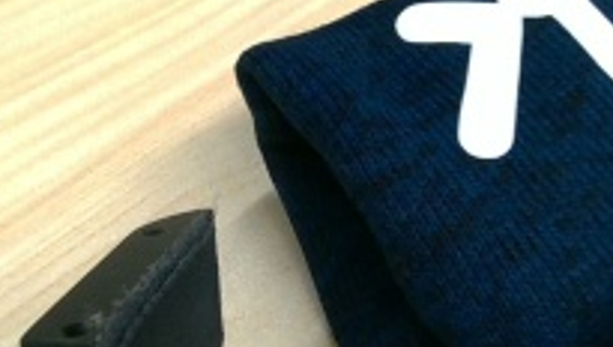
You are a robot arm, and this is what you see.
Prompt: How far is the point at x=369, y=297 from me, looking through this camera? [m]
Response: Roughly 0.121 meters.

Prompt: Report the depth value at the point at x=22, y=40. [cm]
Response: Roughly 17.4 centimeters.

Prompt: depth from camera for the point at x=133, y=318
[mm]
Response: Roughly 74 millimeters.

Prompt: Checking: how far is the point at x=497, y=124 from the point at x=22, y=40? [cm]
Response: Roughly 12.4 centimeters.

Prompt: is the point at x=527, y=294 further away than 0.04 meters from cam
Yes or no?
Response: Yes.

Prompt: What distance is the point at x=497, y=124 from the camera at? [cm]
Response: Roughly 10.7 centimeters.

